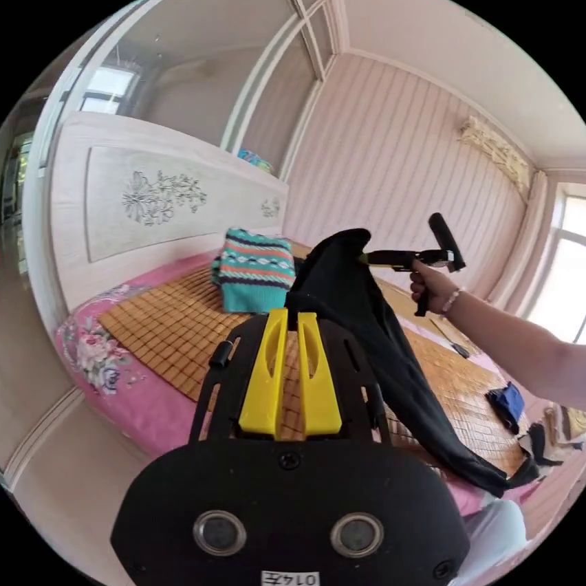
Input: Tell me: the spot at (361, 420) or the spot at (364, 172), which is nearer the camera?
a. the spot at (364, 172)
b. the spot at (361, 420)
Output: b. the spot at (361, 420)
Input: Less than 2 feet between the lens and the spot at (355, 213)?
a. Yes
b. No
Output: b. No
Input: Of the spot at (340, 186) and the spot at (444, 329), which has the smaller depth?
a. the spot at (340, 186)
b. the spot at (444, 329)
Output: b. the spot at (444, 329)
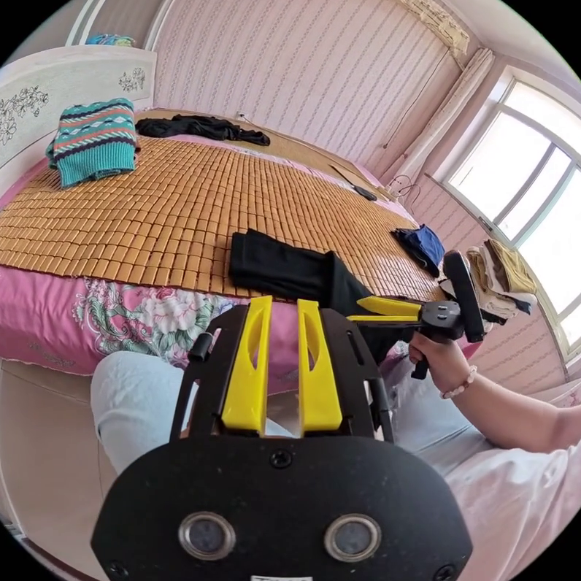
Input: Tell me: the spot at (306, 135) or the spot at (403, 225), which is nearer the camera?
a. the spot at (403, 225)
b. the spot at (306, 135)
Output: a. the spot at (403, 225)
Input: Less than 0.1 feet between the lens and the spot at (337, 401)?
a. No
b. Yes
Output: a. No
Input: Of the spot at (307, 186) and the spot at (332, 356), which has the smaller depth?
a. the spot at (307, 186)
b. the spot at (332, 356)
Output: b. the spot at (332, 356)
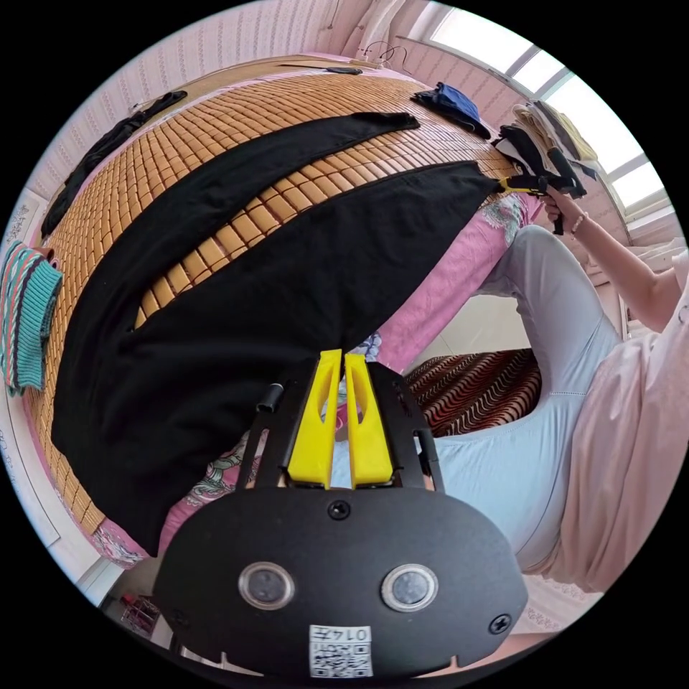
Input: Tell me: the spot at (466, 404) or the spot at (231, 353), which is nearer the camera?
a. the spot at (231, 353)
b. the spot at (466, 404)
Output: a. the spot at (231, 353)
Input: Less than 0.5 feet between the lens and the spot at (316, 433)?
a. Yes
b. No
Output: a. Yes
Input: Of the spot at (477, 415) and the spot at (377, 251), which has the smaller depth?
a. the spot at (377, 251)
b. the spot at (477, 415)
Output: a. the spot at (377, 251)
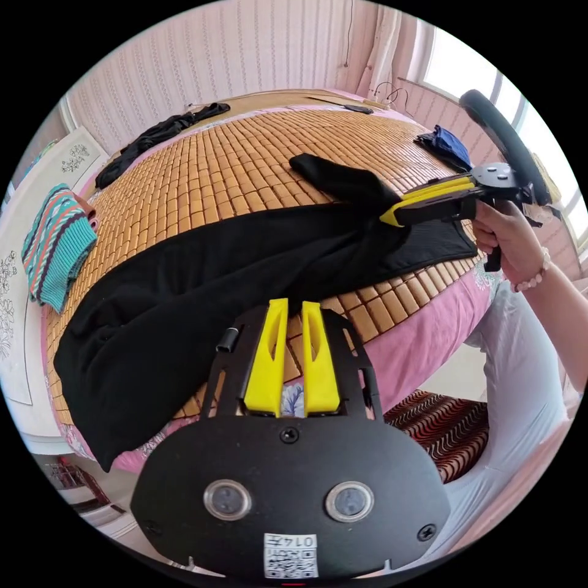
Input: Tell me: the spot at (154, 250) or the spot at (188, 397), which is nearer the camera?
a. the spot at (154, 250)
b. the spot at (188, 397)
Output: b. the spot at (188, 397)
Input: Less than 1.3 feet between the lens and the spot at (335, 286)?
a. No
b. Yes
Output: b. Yes
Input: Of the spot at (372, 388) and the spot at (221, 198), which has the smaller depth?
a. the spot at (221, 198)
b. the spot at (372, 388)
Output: b. the spot at (372, 388)
